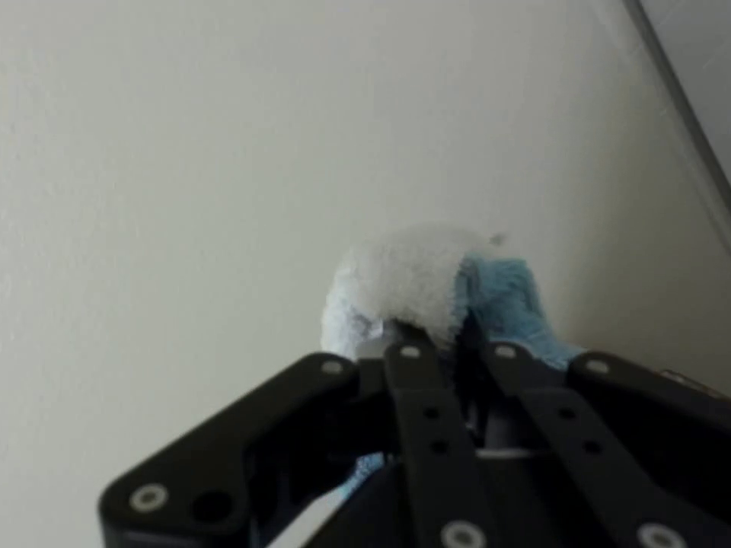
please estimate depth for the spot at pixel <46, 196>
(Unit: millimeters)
583
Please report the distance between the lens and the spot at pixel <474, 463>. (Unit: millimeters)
87
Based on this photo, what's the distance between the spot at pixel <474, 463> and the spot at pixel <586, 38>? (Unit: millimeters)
836
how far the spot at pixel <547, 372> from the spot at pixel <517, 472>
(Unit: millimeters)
35
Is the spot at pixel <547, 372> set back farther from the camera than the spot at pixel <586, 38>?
no
